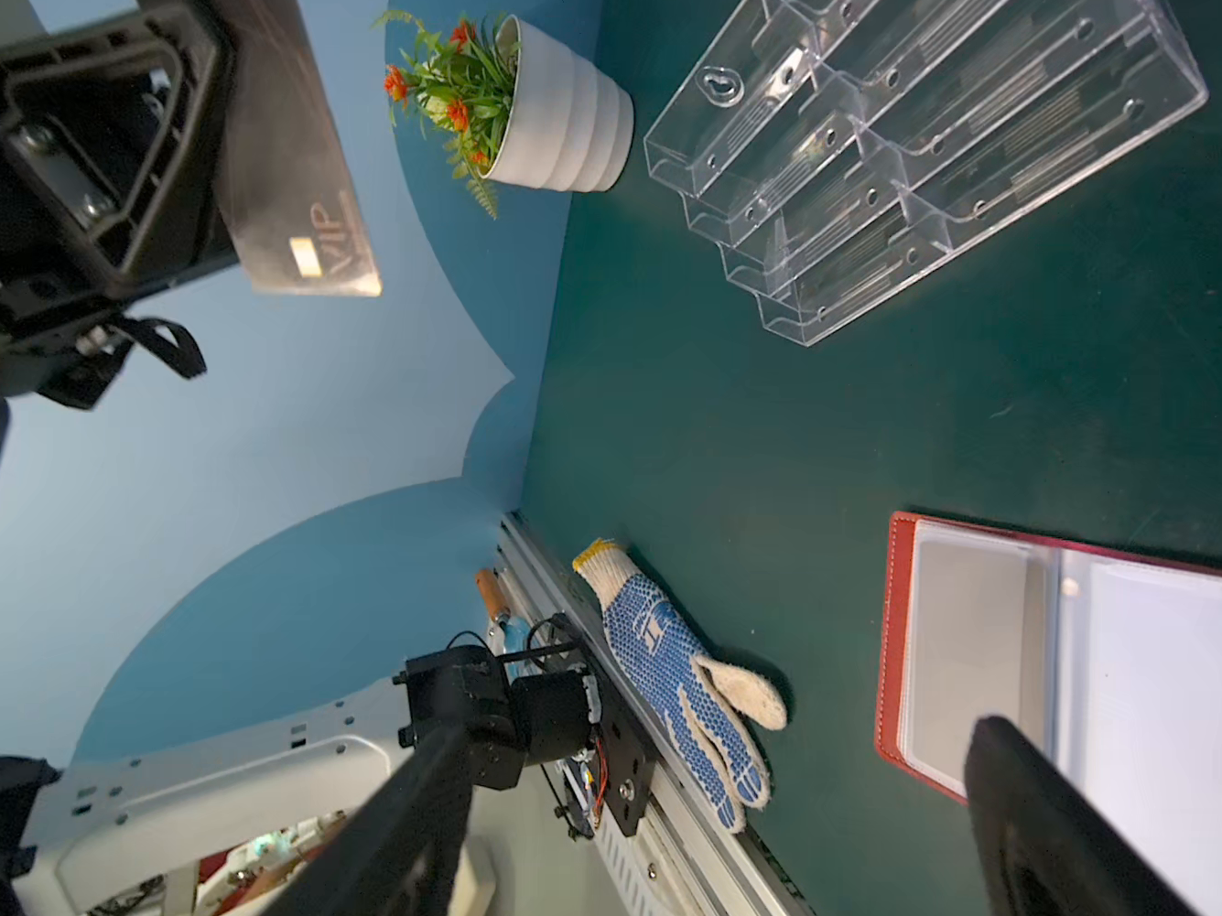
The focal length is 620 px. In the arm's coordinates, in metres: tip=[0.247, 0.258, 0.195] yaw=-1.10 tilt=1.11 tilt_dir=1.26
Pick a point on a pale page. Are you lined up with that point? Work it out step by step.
Pale page: pixel (1182, 717)
Where the gripper would land, going straight down: (1173, 678)
Gap right in the image ≈ 0.001 m
Gap up in the image ≈ -0.011 m
Image right, in the arm's axes = (cos(yaw), sin(yaw)) = (cos(-1.10), sin(-1.10)) = (0.454, -0.891)
Image up, in the arm's axes = (-sin(yaw), cos(yaw)) = (0.891, 0.454)
Move = gap right * image right + gap up * image up = 0.001 * (0.454, -0.891) + (-0.011) * (0.891, 0.454) = (-0.009, -0.006) m
Goal = tip + move = (0.247, 0.258) + (-0.009, -0.006) = (0.238, 0.252) m
Length of the move = sqrt((-0.009)^2 + (-0.006)^2) = 0.011 m
Lined up (within 0.02 m)? 0.011 < 0.02, so yes
